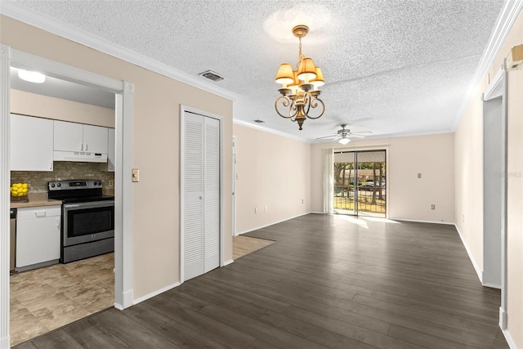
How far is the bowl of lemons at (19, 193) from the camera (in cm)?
381.8
